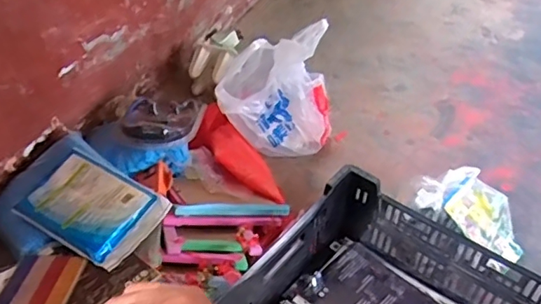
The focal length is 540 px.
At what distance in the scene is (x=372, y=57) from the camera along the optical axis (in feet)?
5.492

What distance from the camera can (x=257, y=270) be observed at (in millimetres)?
856

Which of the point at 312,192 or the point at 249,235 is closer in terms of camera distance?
the point at 249,235

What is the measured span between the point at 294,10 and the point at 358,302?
1227 mm

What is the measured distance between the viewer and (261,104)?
115.3cm

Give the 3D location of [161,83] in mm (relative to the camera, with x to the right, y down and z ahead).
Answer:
(-285, -179, 1408)

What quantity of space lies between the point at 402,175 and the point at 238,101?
16.47 inches

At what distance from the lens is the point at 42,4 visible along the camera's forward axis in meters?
0.929

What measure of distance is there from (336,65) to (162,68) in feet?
1.727

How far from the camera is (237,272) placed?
2.797 feet

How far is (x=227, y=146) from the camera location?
3.805 feet

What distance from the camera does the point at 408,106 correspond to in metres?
1.457

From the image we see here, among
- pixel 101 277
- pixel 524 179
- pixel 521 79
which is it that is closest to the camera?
pixel 101 277

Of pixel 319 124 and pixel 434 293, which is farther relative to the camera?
pixel 319 124

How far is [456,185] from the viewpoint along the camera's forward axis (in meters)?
0.967

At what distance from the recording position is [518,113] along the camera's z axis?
56.94 inches

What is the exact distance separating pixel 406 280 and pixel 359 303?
10.8 centimetres

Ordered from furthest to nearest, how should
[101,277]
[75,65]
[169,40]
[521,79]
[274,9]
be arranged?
[274,9], [521,79], [169,40], [75,65], [101,277]

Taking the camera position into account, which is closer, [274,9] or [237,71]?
[237,71]

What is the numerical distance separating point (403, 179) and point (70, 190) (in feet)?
2.362

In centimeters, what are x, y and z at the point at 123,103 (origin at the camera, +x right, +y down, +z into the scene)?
(-34.3, -11.4, 125.7)

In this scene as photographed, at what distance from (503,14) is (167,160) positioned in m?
1.497

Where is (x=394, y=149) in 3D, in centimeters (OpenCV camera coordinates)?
(29.8, -0.6, 129.8)
